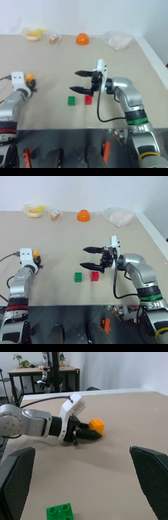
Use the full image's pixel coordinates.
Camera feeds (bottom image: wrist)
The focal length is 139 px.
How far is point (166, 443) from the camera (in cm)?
34.7
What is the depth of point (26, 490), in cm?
8.1
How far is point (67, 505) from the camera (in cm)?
16.9
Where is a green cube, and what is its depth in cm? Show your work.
Pixel: (60, 512)
Endpoints: (46, 511), (72, 511)
Apparent span = 72 - 46 = 26 px
True span ~ 3.2 cm
Depth = focal length * true span / apparent span = 139 * 3.2 / 26 = 17.1 cm
